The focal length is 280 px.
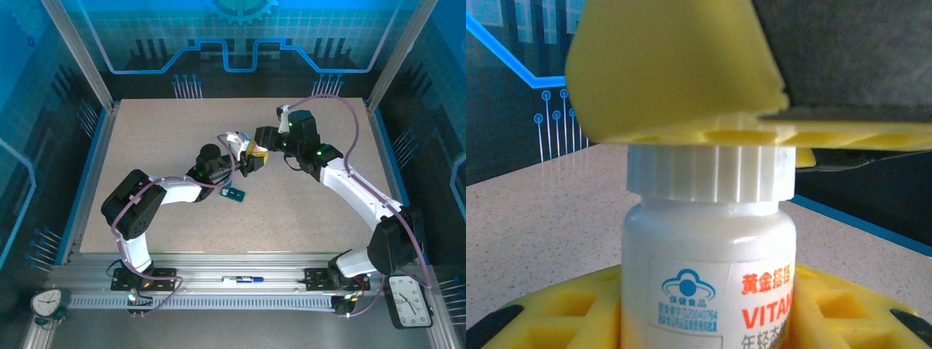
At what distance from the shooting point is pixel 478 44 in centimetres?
38.3

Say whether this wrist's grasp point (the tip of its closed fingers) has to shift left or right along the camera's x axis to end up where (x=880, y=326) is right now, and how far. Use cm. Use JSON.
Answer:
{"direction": "right", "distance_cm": 3.6}

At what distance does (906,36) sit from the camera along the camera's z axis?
2.7 cm

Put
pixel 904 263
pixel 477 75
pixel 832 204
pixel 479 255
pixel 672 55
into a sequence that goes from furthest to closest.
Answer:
pixel 832 204
pixel 904 263
pixel 477 75
pixel 479 255
pixel 672 55

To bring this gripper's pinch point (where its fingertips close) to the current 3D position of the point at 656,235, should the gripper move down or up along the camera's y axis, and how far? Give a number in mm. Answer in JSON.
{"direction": "up", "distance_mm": 22}

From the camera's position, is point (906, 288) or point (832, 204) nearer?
point (906, 288)

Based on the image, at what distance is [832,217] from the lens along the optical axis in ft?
1.851

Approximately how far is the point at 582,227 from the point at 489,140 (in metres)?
0.210

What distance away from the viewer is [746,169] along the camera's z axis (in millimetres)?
53

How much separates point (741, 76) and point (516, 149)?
55.7 centimetres

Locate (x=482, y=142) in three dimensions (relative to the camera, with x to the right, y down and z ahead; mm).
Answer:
(-332, -49, 431)

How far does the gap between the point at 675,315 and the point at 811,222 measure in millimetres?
522

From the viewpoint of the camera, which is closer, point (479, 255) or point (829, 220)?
point (479, 255)

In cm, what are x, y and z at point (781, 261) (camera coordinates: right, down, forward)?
(1.7, 1.8, 5.8)

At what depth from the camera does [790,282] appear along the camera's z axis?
0.065m

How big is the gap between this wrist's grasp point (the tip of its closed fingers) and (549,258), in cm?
31.5

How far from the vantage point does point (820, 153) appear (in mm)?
92

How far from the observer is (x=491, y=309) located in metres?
0.273

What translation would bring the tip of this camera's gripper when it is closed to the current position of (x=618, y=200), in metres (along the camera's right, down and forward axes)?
(-0.134, 0.010, 0.381)

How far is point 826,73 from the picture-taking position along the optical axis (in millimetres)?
27

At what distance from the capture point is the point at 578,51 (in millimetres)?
45

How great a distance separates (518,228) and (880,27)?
0.443 m

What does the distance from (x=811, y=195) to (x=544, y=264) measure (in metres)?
0.519

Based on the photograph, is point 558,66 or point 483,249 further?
point 558,66

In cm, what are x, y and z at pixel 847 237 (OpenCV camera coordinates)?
(26.4, 11.3, 50.1)

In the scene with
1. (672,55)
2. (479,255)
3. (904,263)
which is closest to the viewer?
(672,55)

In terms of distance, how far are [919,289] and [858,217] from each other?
19.1cm
